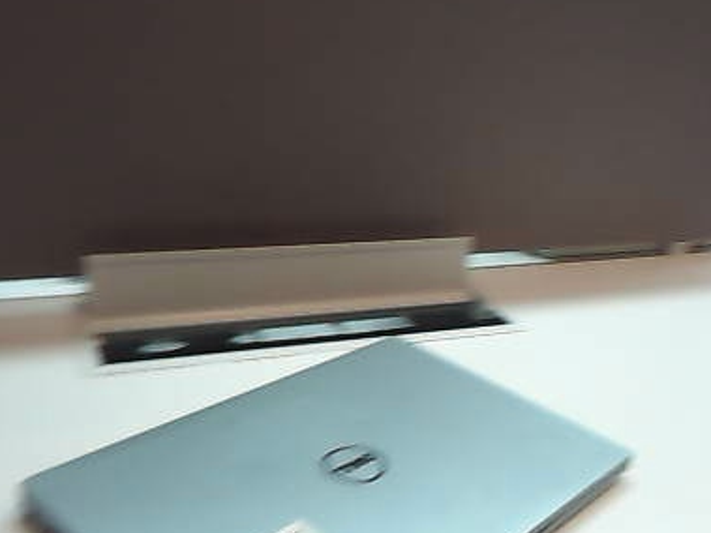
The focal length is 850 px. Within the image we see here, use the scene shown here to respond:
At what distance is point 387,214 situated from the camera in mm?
845

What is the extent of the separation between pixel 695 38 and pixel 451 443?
21.70 inches

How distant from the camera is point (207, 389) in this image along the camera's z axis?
644mm

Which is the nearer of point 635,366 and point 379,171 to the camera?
point 635,366

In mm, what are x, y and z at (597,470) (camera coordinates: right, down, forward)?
(159, 134, 545)

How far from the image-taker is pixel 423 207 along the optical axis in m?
0.86

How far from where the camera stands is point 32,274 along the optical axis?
75.2 cm

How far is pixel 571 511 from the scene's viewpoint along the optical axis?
51.7 centimetres

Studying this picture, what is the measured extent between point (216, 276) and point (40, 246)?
0.15 meters

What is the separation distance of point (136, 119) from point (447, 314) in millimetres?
328

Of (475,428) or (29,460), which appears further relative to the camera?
(475,428)

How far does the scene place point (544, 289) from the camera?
89.3cm

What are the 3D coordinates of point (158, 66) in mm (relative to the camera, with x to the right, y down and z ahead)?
(-156, -158, 707)

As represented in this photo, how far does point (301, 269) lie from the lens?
0.80 m

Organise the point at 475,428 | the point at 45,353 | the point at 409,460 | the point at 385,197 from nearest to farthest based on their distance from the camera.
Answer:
the point at 409,460
the point at 475,428
the point at 45,353
the point at 385,197

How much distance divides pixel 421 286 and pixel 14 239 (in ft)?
1.23

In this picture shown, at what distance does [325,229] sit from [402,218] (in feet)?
0.27

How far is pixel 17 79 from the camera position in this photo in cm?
67.7

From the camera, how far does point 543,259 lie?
3.200 feet

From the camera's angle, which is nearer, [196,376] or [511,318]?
[196,376]

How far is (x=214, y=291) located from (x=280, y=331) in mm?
74

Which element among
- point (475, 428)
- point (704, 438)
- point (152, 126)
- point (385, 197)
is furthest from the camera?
point (385, 197)

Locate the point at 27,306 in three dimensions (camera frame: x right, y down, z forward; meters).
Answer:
(-0.282, 0.036, 0.752)
